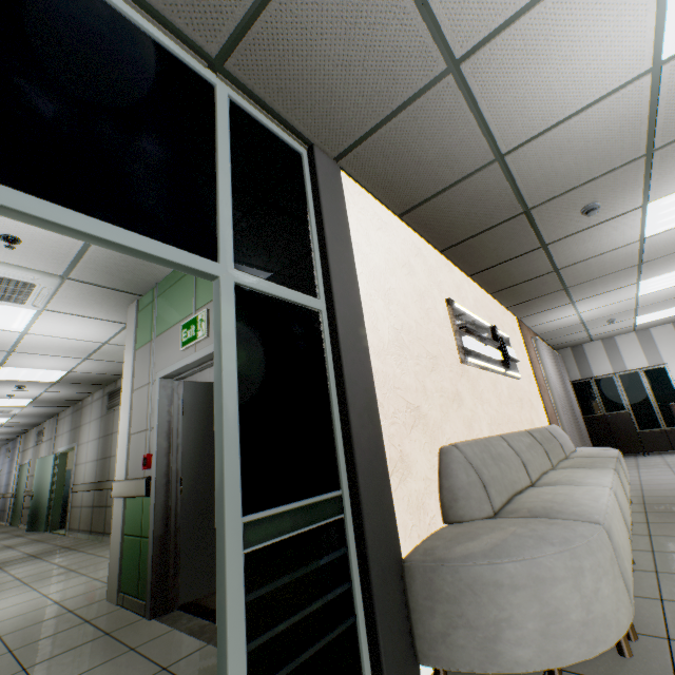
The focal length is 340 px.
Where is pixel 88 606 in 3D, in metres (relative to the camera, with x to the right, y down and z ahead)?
(-2.48, 2.68, 3.35)

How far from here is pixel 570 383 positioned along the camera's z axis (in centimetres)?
992

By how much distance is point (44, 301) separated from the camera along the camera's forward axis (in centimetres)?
400

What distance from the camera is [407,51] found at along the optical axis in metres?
1.95

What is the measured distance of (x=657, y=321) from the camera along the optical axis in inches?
349

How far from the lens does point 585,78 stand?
2248mm

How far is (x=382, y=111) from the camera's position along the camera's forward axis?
7.50 feet

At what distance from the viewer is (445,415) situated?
290cm

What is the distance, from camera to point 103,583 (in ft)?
13.2

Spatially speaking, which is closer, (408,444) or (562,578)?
(562,578)

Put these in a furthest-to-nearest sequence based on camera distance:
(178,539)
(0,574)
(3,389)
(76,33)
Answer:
(3,389) → (0,574) → (178,539) → (76,33)

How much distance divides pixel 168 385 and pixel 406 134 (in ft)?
10.6

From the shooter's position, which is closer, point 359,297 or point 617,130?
point 359,297

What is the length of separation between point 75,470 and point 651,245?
12.7m

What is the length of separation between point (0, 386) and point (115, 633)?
23.1 ft

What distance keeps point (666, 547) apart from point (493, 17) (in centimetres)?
426

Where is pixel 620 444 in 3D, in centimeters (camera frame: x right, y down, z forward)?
(763, 288, 909)

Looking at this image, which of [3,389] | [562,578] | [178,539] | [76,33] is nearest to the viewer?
[76,33]

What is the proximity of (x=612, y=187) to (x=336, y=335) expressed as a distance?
3.40m

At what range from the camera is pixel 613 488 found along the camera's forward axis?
2865 millimetres

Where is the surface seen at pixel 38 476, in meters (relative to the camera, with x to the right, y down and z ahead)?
(-9.00, 4.18, 10.16)

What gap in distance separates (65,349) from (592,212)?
25.2 feet

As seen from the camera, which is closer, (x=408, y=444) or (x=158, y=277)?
(x=408, y=444)
